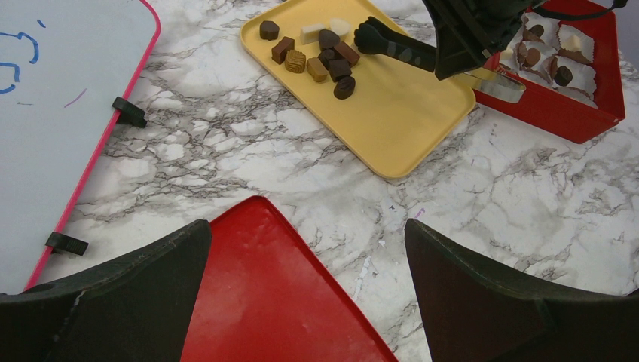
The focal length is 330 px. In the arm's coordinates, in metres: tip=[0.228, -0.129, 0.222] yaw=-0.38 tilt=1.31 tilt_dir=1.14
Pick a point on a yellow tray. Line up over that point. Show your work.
Yellow tray: pixel (405, 108)
Where the gripper would land: (279, 287)
Gap right in the picture ≈ 0.164 m
Gap up in the picture ≈ 0.243 m
Picture right, in the arm's axes = (cos(yaw), sin(yaw)) = (cos(-0.38), sin(-0.38)) = (0.929, -0.371)
Picture up, in the arm's axes = (-sin(yaw), cos(yaw)) = (0.371, 0.929)
Move = gap right × picture right + gap up × picture up = 0.164 × (0.929, -0.371) + 0.243 × (0.371, 0.929) = (0.243, 0.165) m
New position = tip + move = (0.228, -0.129) + (0.243, 0.165) = (0.471, 0.036) m
Length of the move = √(0.243² + 0.165²) = 0.294 m
Lined up before moving (within 0.02 m)? 0.294 ≥ 0.02, so no
